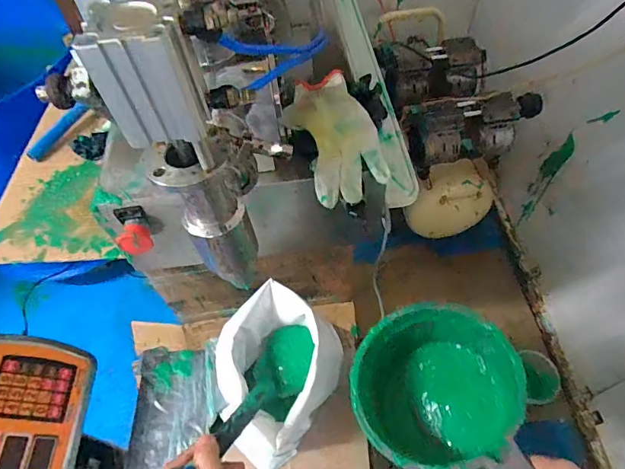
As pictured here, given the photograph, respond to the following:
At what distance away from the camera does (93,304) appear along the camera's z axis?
1.38m

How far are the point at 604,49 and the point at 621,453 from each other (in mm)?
951

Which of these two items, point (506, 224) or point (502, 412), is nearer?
point (502, 412)

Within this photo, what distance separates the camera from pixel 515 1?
1.41m

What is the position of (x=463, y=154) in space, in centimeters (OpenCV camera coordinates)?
(40.7, -21.6, 114.0)

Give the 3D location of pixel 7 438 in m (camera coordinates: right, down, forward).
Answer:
(-0.391, 0.262, 0.559)

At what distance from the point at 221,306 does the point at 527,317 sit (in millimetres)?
930

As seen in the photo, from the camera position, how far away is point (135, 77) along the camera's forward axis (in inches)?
7.49

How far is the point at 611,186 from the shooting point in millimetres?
1041

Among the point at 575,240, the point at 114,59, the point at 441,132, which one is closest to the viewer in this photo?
the point at 114,59

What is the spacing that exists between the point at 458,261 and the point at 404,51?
0.66 meters

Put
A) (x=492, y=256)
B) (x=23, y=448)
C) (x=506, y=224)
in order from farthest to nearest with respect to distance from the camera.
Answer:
1. (x=506, y=224)
2. (x=492, y=256)
3. (x=23, y=448)

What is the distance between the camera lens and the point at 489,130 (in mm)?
1116

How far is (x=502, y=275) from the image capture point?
1331 millimetres

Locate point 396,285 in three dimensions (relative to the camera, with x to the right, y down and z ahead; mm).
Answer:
(266, 163, 1344)

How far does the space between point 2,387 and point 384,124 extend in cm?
69.2

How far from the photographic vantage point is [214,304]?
1.06 meters

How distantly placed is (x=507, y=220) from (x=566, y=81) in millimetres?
523

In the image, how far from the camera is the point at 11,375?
1.950ft

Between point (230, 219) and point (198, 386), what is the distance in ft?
1.73

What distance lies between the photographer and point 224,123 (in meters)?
0.37

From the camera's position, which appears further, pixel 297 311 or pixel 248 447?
pixel 248 447
